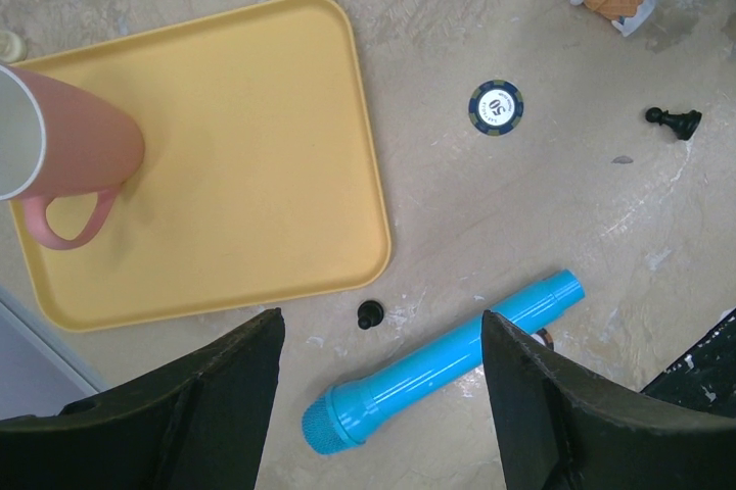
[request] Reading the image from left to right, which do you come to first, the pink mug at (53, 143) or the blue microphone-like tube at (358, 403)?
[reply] The pink mug.
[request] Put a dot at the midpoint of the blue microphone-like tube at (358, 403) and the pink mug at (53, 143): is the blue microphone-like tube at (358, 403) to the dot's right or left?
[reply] Right.
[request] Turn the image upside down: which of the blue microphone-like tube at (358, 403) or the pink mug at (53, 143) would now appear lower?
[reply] The pink mug.
